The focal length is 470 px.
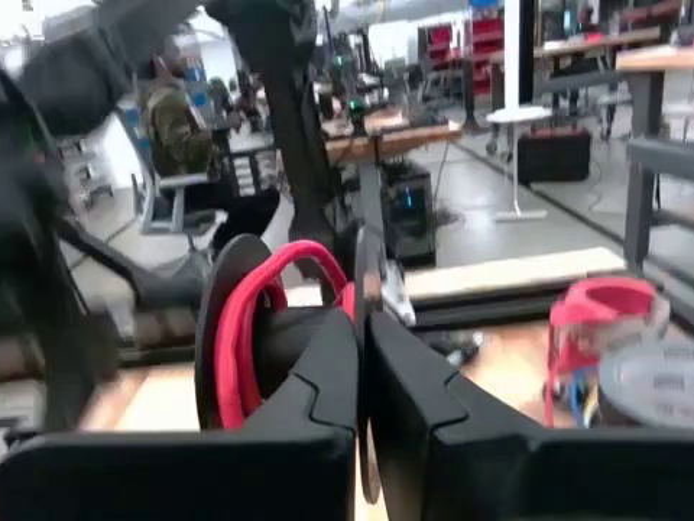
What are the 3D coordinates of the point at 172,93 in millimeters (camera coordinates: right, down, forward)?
(-951, -910, 2466)

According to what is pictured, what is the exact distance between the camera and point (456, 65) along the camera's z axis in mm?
5347

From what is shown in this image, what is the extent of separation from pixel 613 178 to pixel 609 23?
2.14 meters

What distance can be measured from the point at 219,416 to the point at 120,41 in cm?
27.5

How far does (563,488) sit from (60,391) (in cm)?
19.8

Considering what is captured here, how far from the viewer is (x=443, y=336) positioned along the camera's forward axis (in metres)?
0.56

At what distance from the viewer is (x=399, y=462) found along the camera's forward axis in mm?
74

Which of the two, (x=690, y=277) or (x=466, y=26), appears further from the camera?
(x=466, y=26)

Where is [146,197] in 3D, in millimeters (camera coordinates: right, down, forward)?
(-1190, -373, 2682)

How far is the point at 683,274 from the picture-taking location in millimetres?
2266

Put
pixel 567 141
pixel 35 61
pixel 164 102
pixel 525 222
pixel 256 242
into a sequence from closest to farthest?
pixel 256 242
pixel 35 61
pixel 164 102
pixel 525 222
pixel 567 141

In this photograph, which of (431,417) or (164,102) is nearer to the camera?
(431,417)

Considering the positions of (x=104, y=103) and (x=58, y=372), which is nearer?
(x=58, y=372)

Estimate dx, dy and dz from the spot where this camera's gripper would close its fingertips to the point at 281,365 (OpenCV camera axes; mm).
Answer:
(-18, 9, 6)

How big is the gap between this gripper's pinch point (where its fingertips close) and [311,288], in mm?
636

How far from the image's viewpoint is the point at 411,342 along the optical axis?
88 millimetres

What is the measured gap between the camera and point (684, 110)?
175.6 cm

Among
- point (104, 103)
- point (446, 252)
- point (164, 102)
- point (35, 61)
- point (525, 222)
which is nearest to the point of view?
point (35, 61)

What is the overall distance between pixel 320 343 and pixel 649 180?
2.08m

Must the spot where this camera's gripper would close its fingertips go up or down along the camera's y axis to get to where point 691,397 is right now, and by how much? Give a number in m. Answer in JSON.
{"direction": "down", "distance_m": 0.079}

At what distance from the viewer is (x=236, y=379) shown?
107mm

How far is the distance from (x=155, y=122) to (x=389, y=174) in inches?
51.84

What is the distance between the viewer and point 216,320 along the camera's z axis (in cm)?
11.3

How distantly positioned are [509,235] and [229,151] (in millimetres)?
1803

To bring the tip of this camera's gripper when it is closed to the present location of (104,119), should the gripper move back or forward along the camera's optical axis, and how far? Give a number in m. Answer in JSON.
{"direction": "forward", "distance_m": 0.156}

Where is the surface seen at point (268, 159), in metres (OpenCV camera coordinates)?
(-0.372, -0.470, 2.165)

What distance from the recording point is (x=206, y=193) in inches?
105.60
